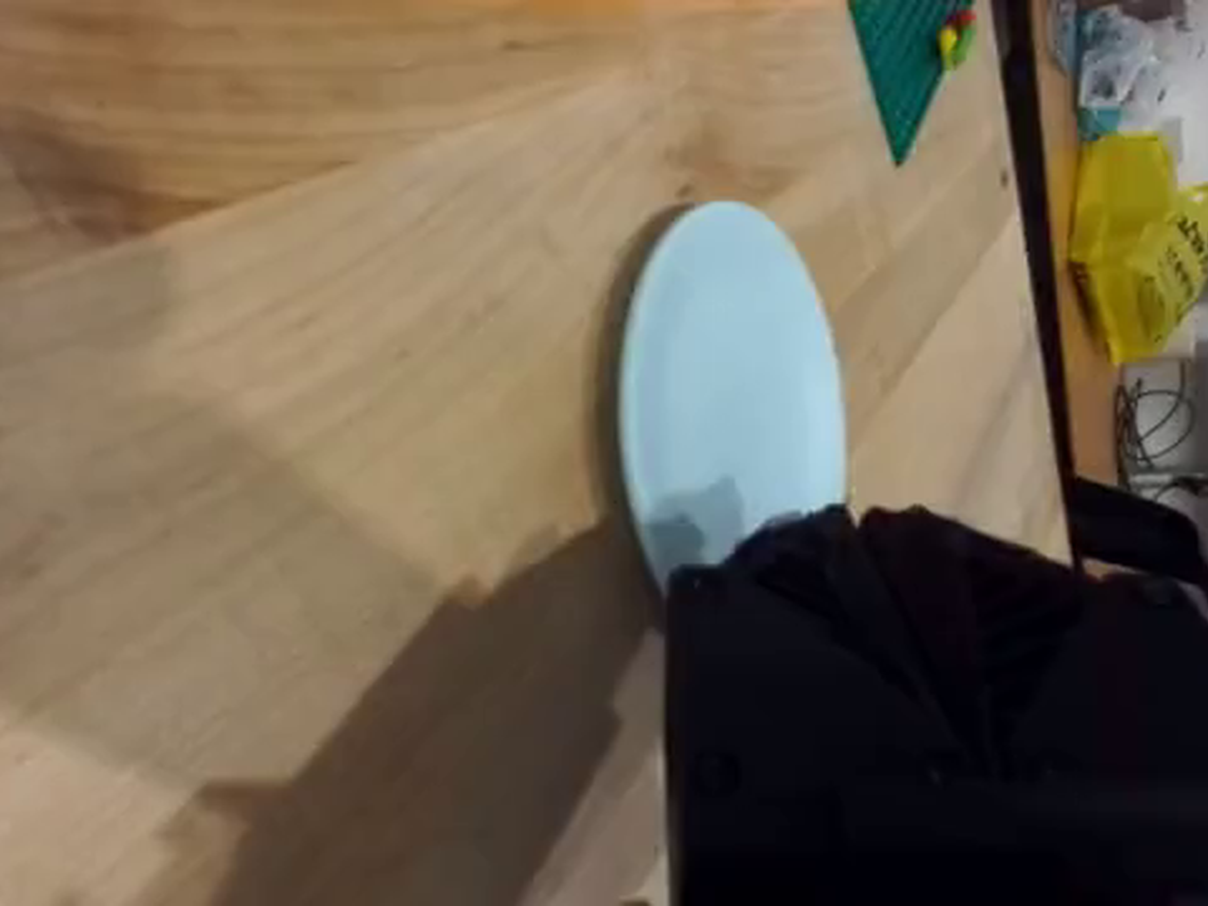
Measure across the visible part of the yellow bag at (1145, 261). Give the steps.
True span ≈ 37.6 cm
Opposite edges: (1134, 358), (1160, 141)
Span in the image = √((1160 − 1134)² + (358 − 141)²) = 219 px
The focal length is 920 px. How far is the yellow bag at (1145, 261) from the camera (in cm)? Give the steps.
Depth = focal length × true span / span in the image = 920 × 37.6 / 219 = 158.0 cm
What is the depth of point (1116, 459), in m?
1.872
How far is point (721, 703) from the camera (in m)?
0.134
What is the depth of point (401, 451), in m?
0.152
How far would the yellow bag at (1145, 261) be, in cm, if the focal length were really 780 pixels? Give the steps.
Depth = focal length × true span / span in the image = 780 × 37.6 / 219 = 133.9 cm
